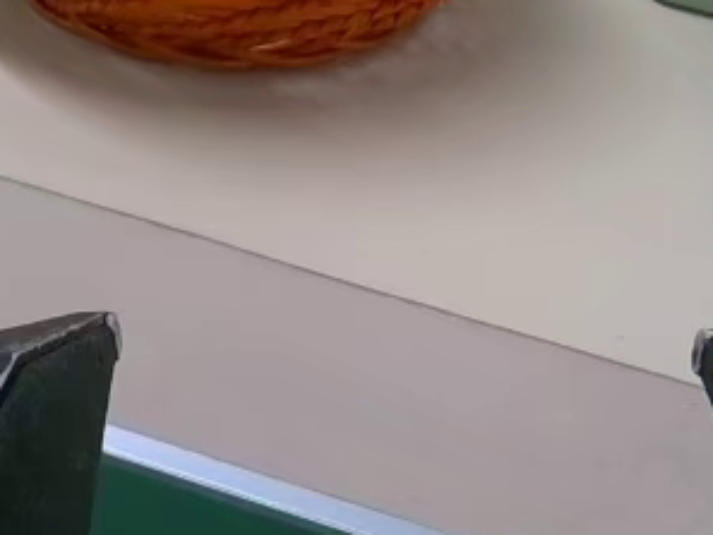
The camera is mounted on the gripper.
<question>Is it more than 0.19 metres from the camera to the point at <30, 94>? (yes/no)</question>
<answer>Yes</answer>
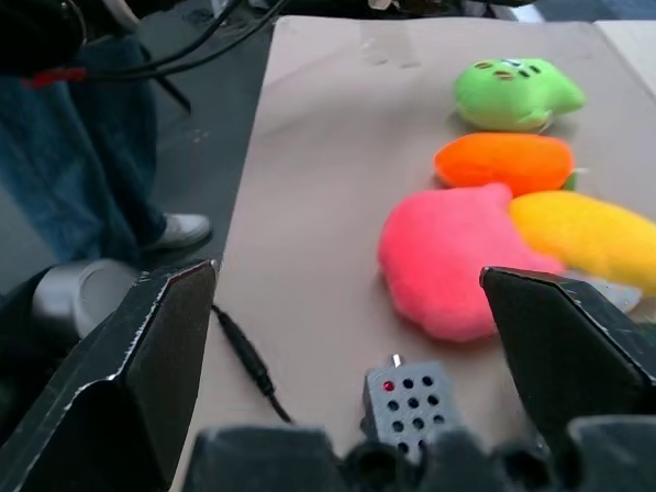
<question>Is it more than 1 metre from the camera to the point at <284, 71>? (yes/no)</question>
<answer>No</answer>
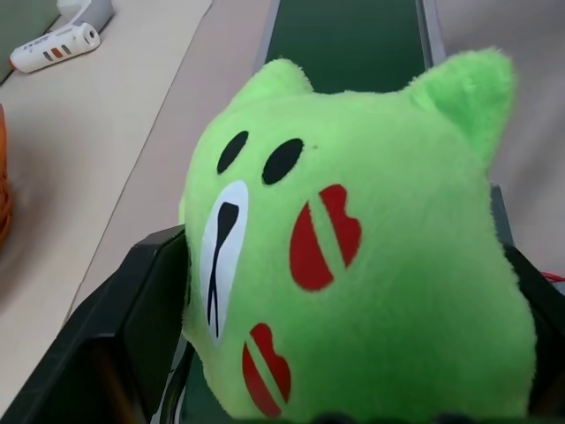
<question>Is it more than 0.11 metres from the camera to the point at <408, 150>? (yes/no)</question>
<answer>No</answer>
